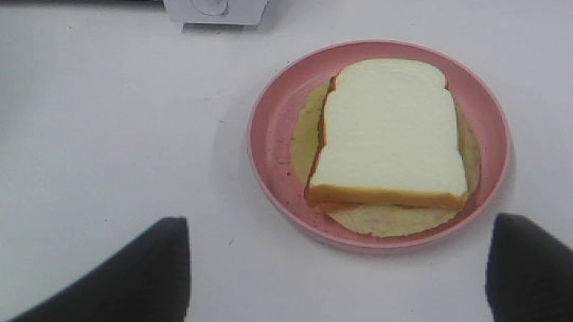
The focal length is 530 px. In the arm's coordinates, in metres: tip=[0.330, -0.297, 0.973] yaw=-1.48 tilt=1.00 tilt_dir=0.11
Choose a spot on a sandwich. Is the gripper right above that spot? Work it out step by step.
Sandwich: pixel (389, 132)
Where the gripper would land: below the image
Offset right in the image ≈ 0.039 m
Offset up in the image ≈ 0.180 m
Image right, in the arm's axes = (cos(yaw), sin(yaw)) = (cos(-1.48), sin(-1.48)) = (0.091, -0.996)
Image up, in the arm's axes = (-sin(yaw), cos(yaw)) = (0.996, 0.091)
Move = offset right · image right + offset up · image up = 0.039 · (0.091, -0.996) + 0.180 · (0.996, 0.091) = (0.183, -0.022) m
Goal = tip + move = (0.330, -0.297) + (0.183, -0.022) = (0.513, -0.319) m
Length of the move = √(0.183² + (-0.022)²) = 0.184 m
Lined up (within 0.02 m)? 0.184 ≥ 0.02, so no
